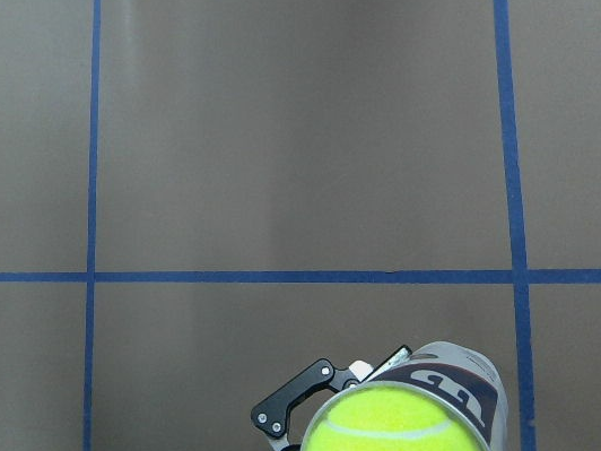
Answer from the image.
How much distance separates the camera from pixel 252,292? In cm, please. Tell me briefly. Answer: About 46.3 centimetres.
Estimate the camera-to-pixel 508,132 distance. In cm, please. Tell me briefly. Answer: Approximately 39.8 centimetres.
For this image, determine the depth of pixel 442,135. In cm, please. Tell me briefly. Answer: 41.5 centimetres or so.
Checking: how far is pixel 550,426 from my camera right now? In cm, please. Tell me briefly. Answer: 37.5 centimetres, roughly.
